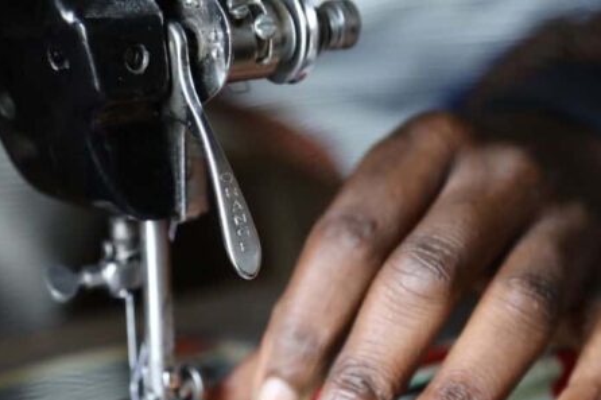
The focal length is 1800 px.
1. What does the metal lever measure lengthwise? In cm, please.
6.1
